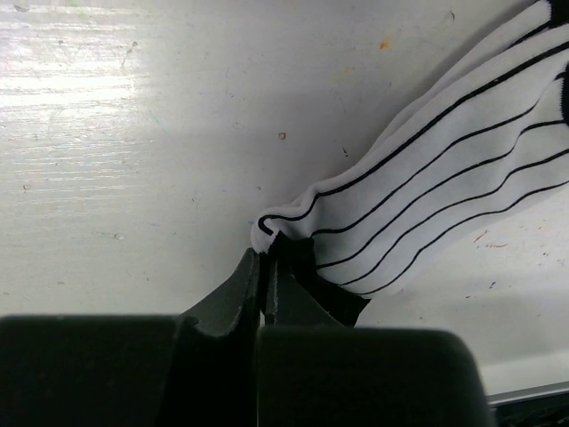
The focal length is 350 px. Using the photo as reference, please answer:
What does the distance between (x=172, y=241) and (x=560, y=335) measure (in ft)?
1.047

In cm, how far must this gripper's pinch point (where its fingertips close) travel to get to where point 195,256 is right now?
3.2

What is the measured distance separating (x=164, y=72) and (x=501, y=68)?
10.7 centimetres

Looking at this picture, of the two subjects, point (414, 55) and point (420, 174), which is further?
point (420, 174)

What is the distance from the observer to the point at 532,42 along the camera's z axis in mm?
109

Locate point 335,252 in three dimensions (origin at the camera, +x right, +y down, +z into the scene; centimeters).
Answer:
(2.4, 1.7, 15.9)

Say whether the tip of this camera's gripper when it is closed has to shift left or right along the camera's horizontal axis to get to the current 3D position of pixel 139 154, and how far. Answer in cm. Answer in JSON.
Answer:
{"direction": "left", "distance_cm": 4.3}

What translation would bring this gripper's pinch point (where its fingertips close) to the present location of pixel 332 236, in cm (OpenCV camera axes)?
(2.8, -0.9, 0.3)

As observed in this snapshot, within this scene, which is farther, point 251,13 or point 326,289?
point 326,289

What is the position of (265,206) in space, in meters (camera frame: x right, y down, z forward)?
(-0.007, -0.004, 0.141)

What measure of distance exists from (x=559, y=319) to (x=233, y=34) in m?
0.307

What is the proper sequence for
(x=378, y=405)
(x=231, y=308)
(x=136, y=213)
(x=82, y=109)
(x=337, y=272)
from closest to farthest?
(x=378, y=405), (x=231, y=308), (x=82, y=109), (x=136, y=213), (x=337, y=272)

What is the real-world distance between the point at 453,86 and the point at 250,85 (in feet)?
0.224

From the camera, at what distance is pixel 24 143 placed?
10.7 centimetres

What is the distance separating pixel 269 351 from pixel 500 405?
43.6 cm

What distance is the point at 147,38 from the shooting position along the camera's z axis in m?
0.095

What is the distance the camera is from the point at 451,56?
115 millimetres

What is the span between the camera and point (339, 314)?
0.181 meters

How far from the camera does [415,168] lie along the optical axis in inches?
5.32

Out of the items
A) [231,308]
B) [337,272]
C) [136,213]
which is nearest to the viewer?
[231,308]

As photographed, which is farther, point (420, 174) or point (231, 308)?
point (420, 174)

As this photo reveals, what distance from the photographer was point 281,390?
30mm

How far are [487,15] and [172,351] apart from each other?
130 millimetres

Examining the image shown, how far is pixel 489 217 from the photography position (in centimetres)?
15.9

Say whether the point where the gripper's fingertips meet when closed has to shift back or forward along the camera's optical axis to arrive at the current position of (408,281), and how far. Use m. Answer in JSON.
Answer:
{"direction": "forward", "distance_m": 0.029}

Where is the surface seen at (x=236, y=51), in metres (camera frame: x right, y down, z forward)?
(-0.014, -0.048, 0.102)

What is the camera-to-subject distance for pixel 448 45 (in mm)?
112
